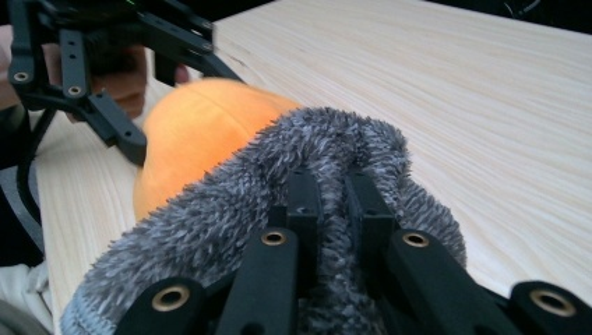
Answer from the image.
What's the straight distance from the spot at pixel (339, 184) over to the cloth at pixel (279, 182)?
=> 0.019 m
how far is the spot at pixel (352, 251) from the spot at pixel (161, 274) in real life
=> 0.049 m
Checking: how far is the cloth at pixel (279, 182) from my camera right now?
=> 0.093 m
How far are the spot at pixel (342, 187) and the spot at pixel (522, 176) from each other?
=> 0.207 m
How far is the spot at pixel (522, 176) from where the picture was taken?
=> 0.229 m
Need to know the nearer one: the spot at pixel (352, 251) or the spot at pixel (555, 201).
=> The spot at pixel (352, 251)
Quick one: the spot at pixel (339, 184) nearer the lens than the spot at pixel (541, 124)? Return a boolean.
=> True
